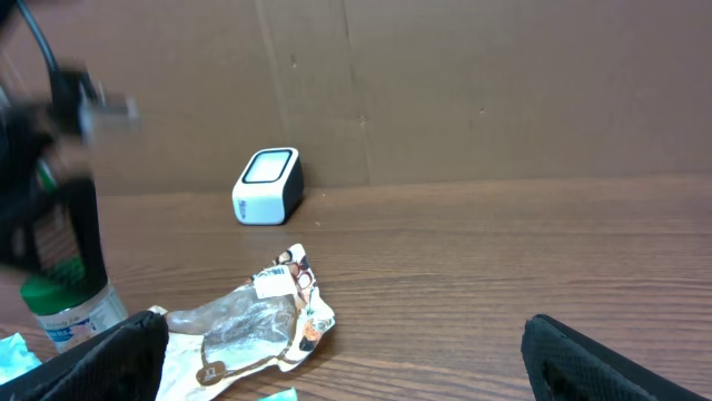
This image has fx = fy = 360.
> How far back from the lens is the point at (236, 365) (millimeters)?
around 308 mm
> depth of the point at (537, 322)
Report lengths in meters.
around 0.088 m
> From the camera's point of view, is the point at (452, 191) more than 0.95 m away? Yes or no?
no
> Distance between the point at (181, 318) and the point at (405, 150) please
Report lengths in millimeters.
around 417 mm
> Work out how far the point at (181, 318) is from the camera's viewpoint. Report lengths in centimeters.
around 34.9 cm
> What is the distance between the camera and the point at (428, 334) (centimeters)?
around 32.6 cm
